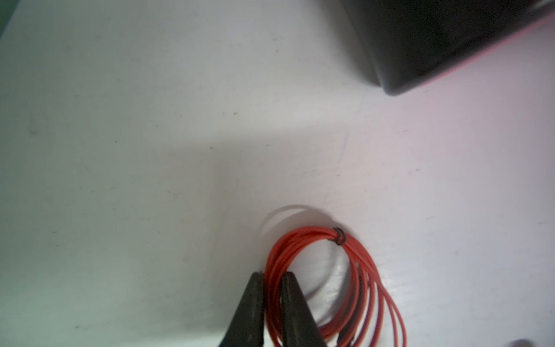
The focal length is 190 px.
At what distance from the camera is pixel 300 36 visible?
0.093m

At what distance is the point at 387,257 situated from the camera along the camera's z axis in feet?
0.324

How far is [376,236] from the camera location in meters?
0.098

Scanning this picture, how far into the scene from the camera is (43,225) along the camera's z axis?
0.304 feet

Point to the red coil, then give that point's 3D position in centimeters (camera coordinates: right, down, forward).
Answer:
[299, 233], at (1.3, 2.9, 9.7)

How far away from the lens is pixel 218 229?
0.314 feet

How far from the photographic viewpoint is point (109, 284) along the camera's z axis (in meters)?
0.094

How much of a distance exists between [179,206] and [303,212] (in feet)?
0.199

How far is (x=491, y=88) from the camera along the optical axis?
0.097 metres

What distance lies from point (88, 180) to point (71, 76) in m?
0.047

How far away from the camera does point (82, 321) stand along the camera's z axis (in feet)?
0.310

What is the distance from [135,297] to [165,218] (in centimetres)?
3.9

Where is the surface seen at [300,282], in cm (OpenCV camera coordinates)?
(1.3, 5.2, 9.8)

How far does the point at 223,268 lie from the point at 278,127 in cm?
7.0

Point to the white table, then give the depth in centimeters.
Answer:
(120,151), 9.3 centimeters

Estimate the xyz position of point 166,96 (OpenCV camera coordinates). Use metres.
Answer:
(-0.052, -0.033, 0.093)
